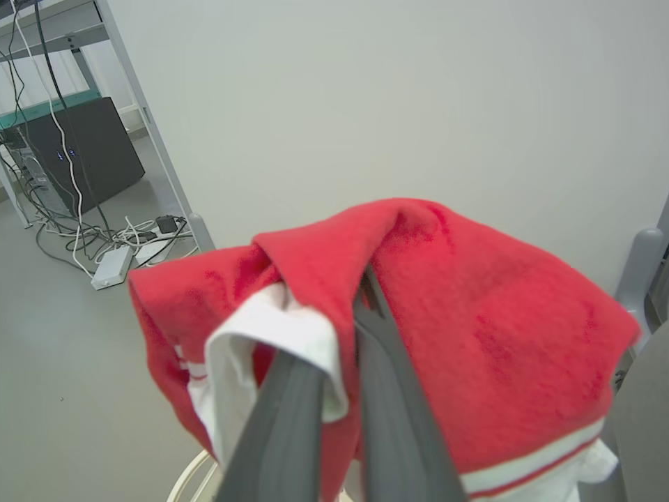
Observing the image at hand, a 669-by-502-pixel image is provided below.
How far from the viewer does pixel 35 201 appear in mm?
1571

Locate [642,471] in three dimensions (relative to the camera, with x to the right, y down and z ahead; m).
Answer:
(0.321, 0.231, 0.326)

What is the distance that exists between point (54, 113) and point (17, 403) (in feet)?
4.00

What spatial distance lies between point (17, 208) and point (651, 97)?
2.30 meters

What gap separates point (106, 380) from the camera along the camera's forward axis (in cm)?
78.2

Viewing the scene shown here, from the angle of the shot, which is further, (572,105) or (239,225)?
(239,225)

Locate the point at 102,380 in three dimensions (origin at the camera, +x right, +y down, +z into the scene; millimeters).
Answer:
(-532, 296, 780)

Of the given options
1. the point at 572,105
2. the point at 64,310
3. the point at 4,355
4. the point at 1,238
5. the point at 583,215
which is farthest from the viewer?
the point at 1,238

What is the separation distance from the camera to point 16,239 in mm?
1551

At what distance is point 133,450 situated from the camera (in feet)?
2.06

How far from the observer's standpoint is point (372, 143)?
61.2cm

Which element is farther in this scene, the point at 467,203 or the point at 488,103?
the point at 467,203

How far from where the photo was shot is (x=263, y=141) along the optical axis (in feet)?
2.25

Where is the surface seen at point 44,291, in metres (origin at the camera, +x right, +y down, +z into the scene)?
(-0.977, 0.137, 1.142)

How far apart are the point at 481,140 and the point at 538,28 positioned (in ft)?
0.55

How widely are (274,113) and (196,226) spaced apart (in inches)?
15.60

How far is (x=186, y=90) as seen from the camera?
67.6 cm

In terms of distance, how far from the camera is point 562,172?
53.3 centimetres

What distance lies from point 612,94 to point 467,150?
8.25 inches

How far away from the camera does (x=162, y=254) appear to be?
1209mm

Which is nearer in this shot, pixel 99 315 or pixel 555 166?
pixel 555 166

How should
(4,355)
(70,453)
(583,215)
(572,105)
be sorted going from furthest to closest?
1. (4,355)
2. (70,453)
3. (583,215)
4. (572,105)

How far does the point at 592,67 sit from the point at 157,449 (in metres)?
0.94
